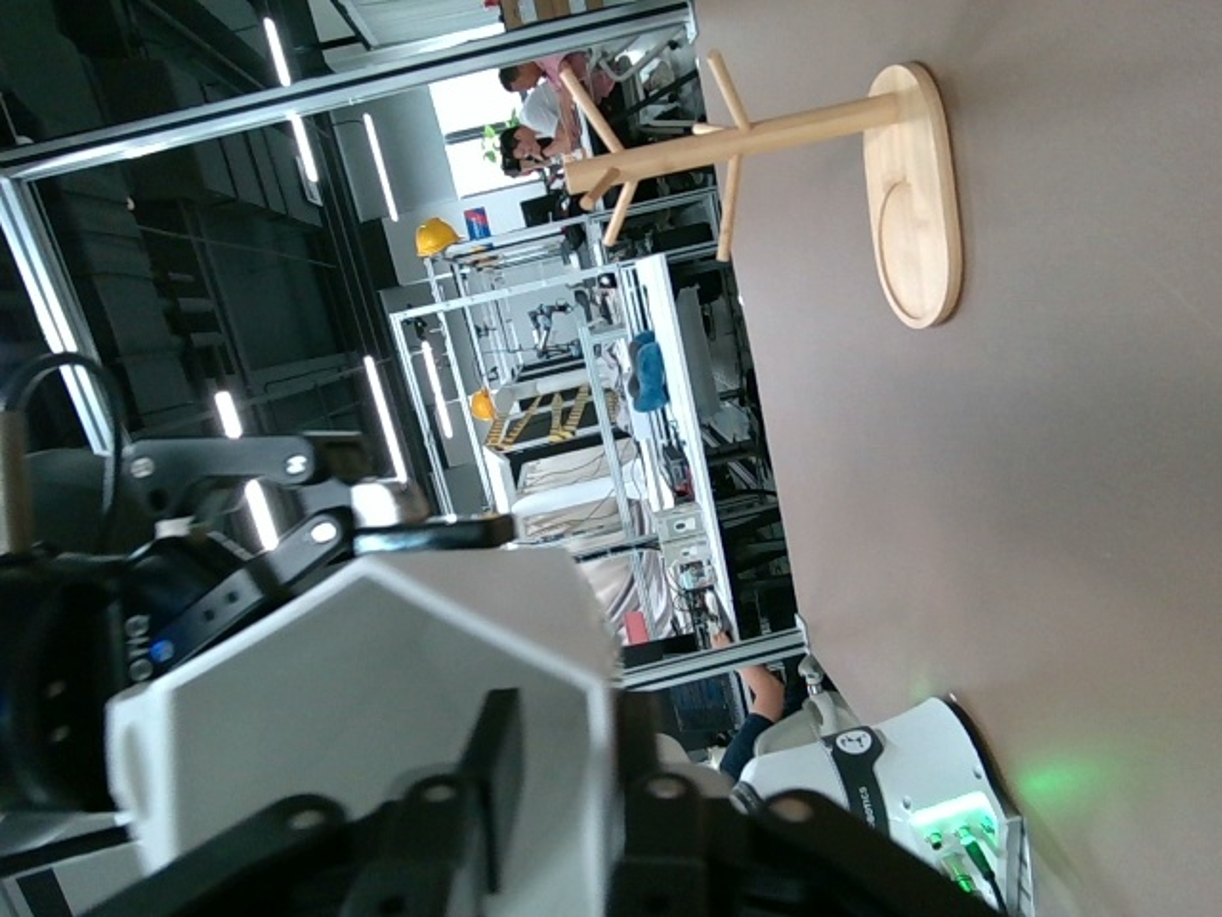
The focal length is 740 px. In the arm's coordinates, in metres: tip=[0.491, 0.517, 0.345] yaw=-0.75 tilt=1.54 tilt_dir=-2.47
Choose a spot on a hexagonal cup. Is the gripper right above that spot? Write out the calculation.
Hexagonal cup: at (363, 709)
Where the gripper would land: (567, 730)
Error right in the picture ~ -0.014 m
Error up in the picture ~ -0.003 m
Picture right, in the arm's axes = (cos(yaw), sin(yaw)) = (cos(-0.75), sin(-0.75)) = (0.732, -0.682)
Picture up, in the arm's axes = (-sin(yaw), cos(yaw)) = (0.682, 0.732)
Move = error right * picture right + error up * picture up = -0.014 * (0.732, -0.682) + (-0.003) * (0.682, 0.732) = (-0.012, 0.007) m
New position = tip + move = (0.491, 0.517) + (-0.012, 0.007) = (0.479, 0.524) m
Distance to move = sqrt((-0.012)**2 + 0.007**2) = 0.014 m
Lined up (within 0.02 m)? 0.014 < 0.02, so yes
